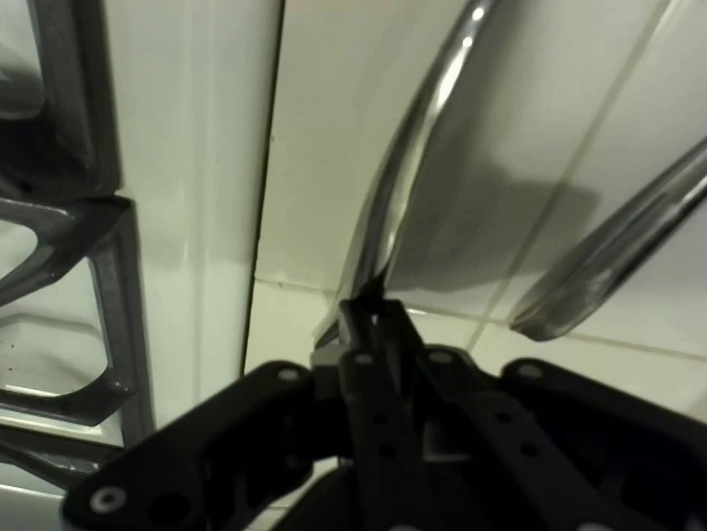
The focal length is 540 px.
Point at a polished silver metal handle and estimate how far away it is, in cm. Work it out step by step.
Pixel: (596, 266)
Edge pixels: (620, 209), (656, 249)
Apparent span = √((656 - 620)² + (249 - 209)²) = 54 px
Physical span ≈ 1.6 cm
Depth = focal length · physical span / apparent span = 540 · 1.6 / 54 = 16.0 cm
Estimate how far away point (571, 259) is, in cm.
16.5
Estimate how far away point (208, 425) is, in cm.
10.2
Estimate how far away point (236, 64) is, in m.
0.141
